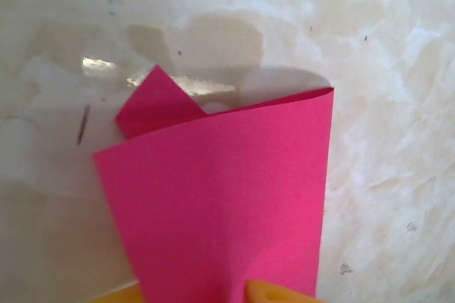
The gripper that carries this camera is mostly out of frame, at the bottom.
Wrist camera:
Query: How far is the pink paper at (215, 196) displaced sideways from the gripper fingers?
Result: From here, 0.2cm to the right.
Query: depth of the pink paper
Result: 9.3cm, roughly.
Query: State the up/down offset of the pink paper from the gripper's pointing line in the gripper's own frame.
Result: Should be 2.6cm up.
